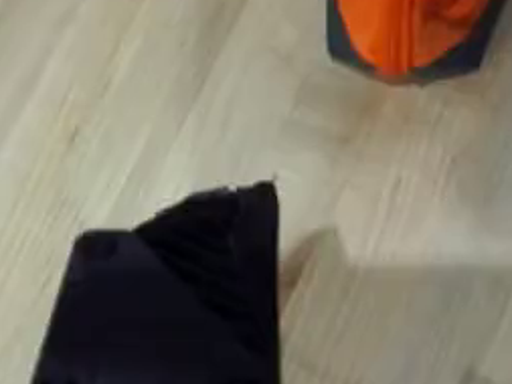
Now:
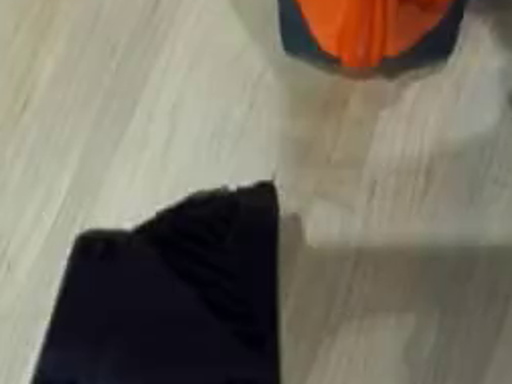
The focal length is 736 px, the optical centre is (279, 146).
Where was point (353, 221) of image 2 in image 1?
[375, 218]
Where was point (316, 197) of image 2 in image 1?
[344, 193]
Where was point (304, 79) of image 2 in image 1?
[346, 82]
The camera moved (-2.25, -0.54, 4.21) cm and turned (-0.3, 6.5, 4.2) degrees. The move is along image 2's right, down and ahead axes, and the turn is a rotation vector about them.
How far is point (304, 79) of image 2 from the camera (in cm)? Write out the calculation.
Same point in image 1: (346, 82)
Lens distortion: small
With the camera's turn undone = (346, 82) rotated by (0.3, -6.5, -4.2) degrees = (257, 77)
Parallax in x = 257 - 304 = -47 px
Pixels from centre = 257 - 279 = -22 px
Depth = (focal length · move right - pixels from centre · move ahead) / parallax = (736 · (-2.25) - (-22) · 4.21) / (-47) = (-1656 - (-92.62)) / (-47) = -1563.38 / (-47) = 33.3 cm
